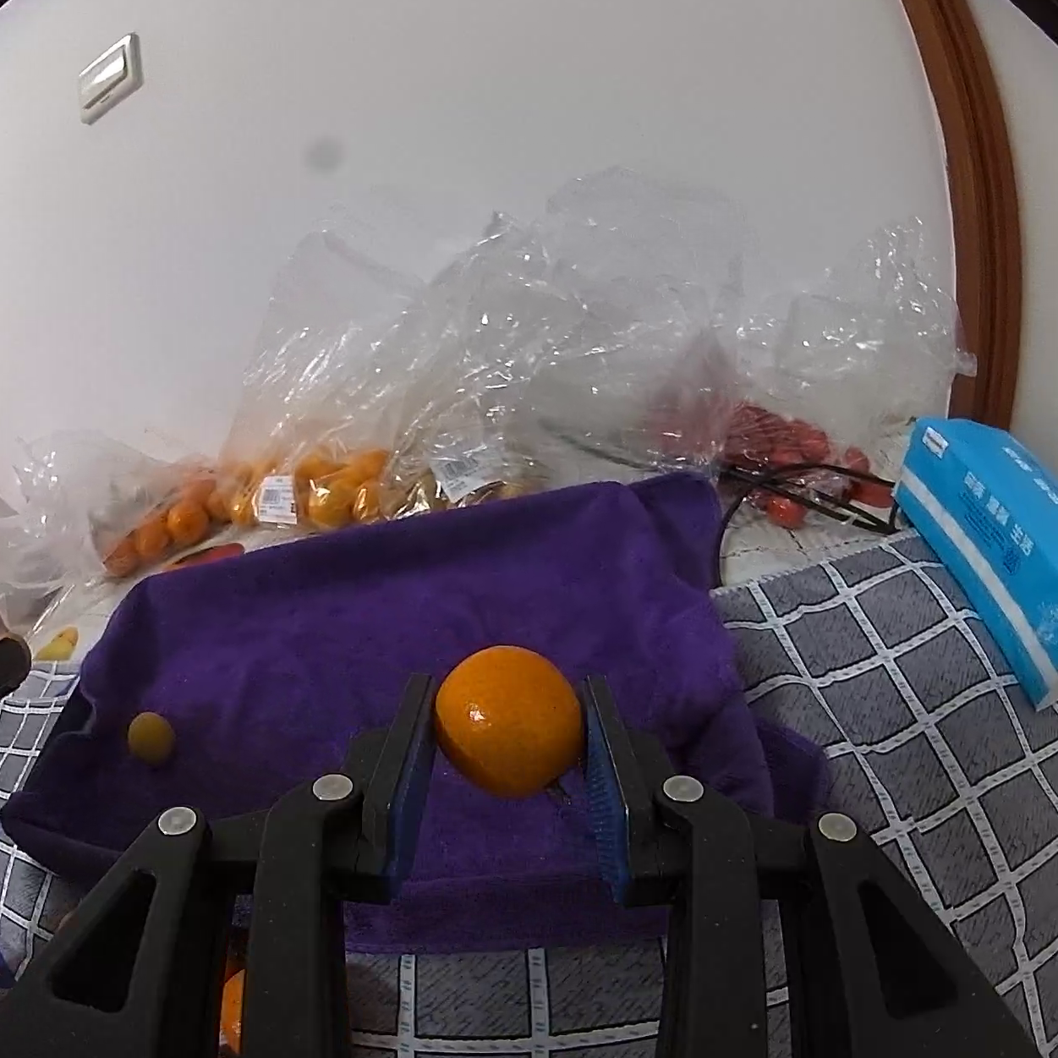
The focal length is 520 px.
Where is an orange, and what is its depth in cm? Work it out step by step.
Location: (509, 715)
Edges: (463, 660), (553, 781)
Size in the image = sqrt((553 - 463)^2 + (781 - 660)^2) = 151 px
Actual size ≈ 3.1 cm
Depth = focal length * actual size / size in the image = 520 * 3.1 / 151 = 10.7 cm
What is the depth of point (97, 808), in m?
0.18
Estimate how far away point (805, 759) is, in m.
0.15
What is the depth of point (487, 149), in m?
0.31
